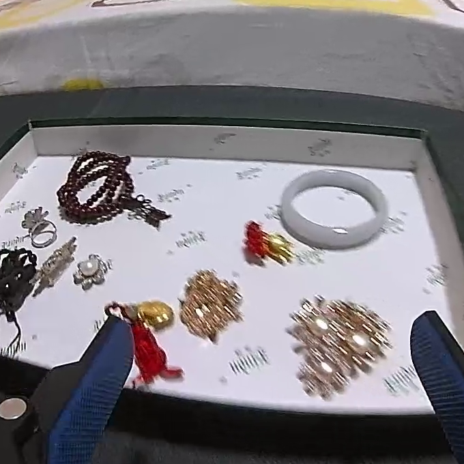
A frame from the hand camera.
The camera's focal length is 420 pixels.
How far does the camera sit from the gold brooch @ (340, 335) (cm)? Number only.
18.9
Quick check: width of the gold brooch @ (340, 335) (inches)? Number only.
1.7
